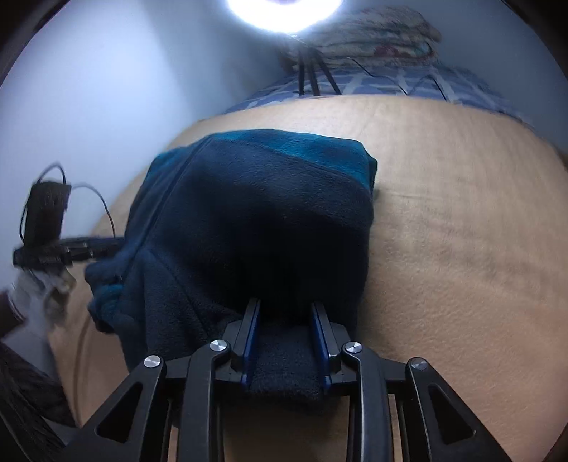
(1) Give me the depth of pixel (250, 350). No need to be exact.
Solution: Roughly 8 cm.
(2) Give me the depth of pixel (152, 82). No need to be exact.
Solution: Roughly 46 cm.
(3) Give me the depth of pixel (389, 98). No need to be exact.
Solution: Roughly 37 cm.
(4) Give me the depth of pixel (275, 234). No need to be exact.
Solution: Roughly 11 cm.
